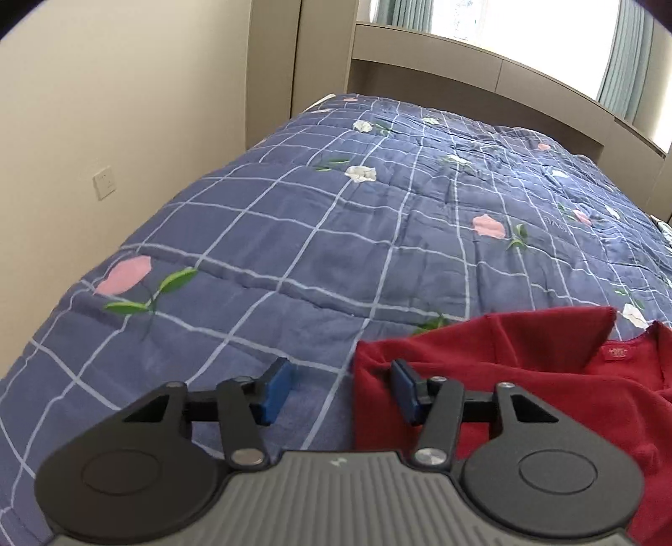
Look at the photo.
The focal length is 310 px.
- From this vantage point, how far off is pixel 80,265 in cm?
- About 75.1 centimeters from the camera.
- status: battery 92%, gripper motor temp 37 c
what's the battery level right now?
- the battery is at 92%.
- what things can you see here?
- a bed with a quilt, red clothing, curtains, a wall outlet or switch plate
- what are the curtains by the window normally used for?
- blocking light and giving privacy
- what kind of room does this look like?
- a bedroom
